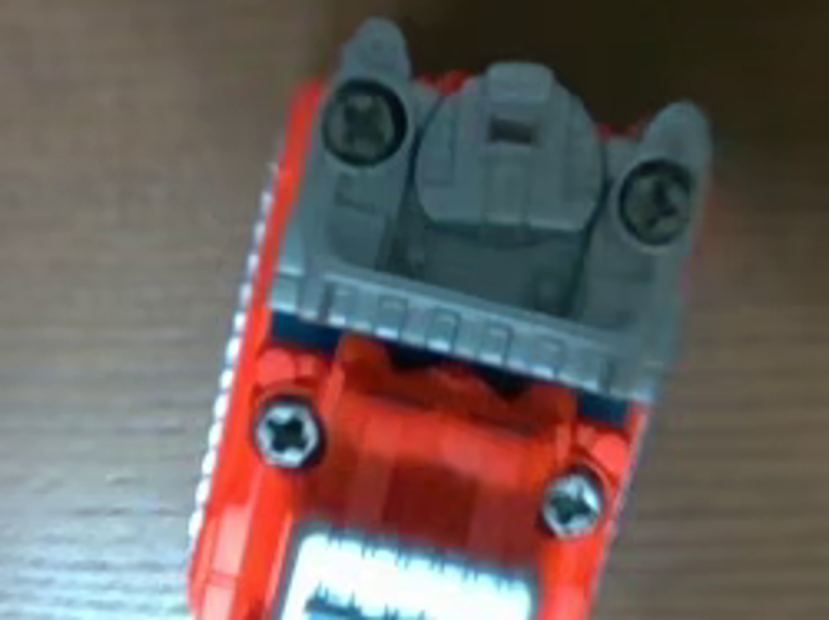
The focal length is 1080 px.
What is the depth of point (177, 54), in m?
0.193
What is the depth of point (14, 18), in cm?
19.2
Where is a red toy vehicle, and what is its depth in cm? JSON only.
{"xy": [449, 353], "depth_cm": 14.2}
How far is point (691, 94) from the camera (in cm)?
19.4
